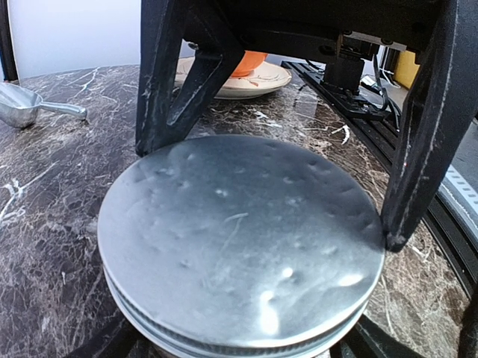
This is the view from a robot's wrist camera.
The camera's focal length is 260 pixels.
1. How far do the fingertips need to slide left or right to match up with the orange bowl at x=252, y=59, in metres?
Right: 0.025 m
2. Where's the metal scoop relative to the claw, left or right?
Left
3. Which way in the onboard image, up or down, gets the tool pointing at the orange bowl?
Up
4. Distance between end-effector fingertips and the round metal lid at x=240, y=242, in metres?
About 0.052 m
5. In the gripper's camera frame: up or down to point at the metal scoop?
Up
6. If I'm looking through this camera, how far away is the metal scoop, in metres?
About 0.233 m
7. Find the distance between the orange bowl and the camera. Give it in metres.
About 0.342 m
